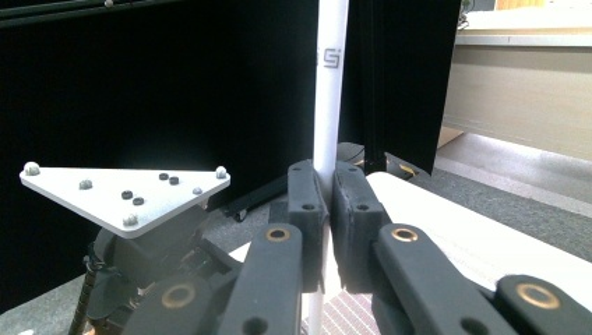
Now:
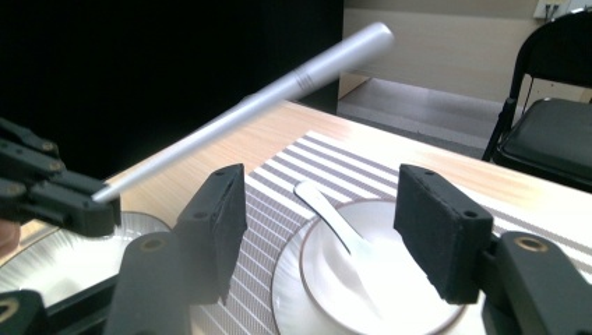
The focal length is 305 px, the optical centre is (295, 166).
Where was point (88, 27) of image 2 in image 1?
[212, 87]
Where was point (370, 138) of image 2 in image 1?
[509, 242]
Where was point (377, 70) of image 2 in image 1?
[479, 126]
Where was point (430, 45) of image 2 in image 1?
[552, 104]
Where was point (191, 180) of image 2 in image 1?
hidden
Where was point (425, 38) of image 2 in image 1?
[545, 97]
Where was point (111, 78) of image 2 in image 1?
[223, 129]
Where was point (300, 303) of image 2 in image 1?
out of view
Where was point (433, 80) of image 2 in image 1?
[554, 142]
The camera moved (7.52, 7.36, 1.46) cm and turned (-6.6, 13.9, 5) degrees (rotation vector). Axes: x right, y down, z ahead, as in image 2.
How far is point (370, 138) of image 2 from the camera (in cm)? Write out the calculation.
In image 1: (509, 242)
Lens distortion: small
Without the rotation = (509, 242) rotated by (6.6, -13.9, -5) degrees = (414, 185)
Disparity in y = 185 - 138 = 47 px
Pixels from centre = 185 - 166 = 19 px
Depth = (focal length * move down - pixels from centre * move ahead) / disparity = (305 * 7.36 - 19 * 1.46) / 47 = (2244.8 - 27.74) / 47 = 2217.06 / 47 = 47.2 cm
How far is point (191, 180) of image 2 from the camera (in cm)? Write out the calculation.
In image 1: hidden, so can't triangulate
Depth by eye: about 42.4 cm
